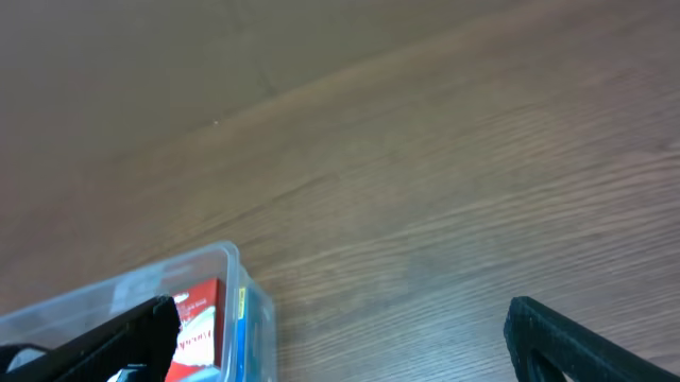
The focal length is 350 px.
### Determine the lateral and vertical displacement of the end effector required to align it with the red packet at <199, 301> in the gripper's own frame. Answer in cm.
12.9 cm to the left and 15.6 cm down

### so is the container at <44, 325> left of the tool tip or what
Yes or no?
yes

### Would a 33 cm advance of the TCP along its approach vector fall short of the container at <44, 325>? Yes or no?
no

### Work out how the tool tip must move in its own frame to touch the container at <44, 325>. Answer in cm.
30.9 cm to the left, 20.7 cm down and 19.3 cm forward

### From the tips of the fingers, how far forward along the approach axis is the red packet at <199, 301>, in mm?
roughly 174 mm

